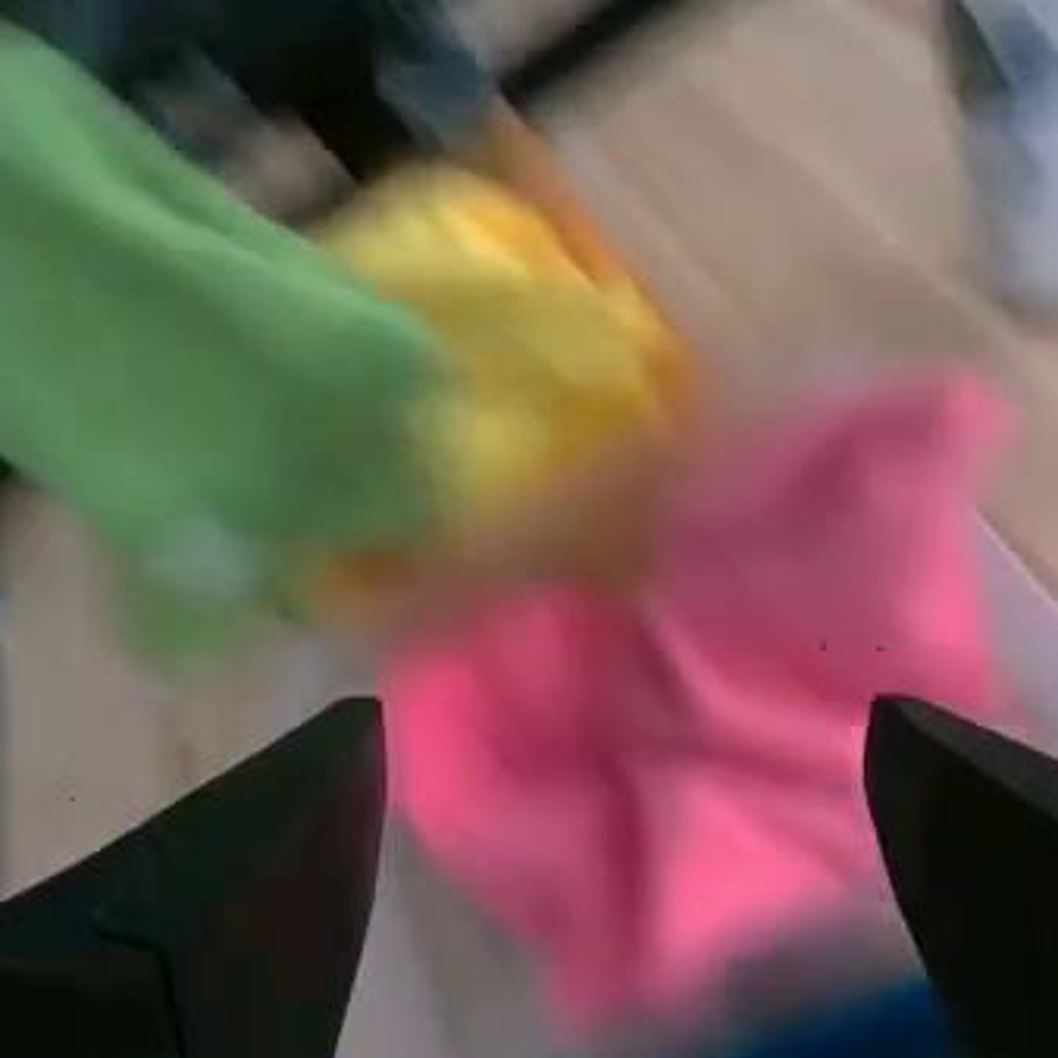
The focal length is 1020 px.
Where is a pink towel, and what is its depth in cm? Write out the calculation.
Position in the image: (627, 734)
Edge pixels: (460, 882), (976, 556)
Size in the image = √((976 - 460)² + (882 - 556)²) = 610 px
True size ≈ 20.4 cm
Depth = focal length · true size / size in the image = 1020 · 20.4 / 610 = 34.1 cm
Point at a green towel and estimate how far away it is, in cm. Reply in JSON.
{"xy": [133, 333], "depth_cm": 24.5}
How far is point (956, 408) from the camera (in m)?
0.28
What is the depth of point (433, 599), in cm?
40.9
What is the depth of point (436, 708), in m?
0.39
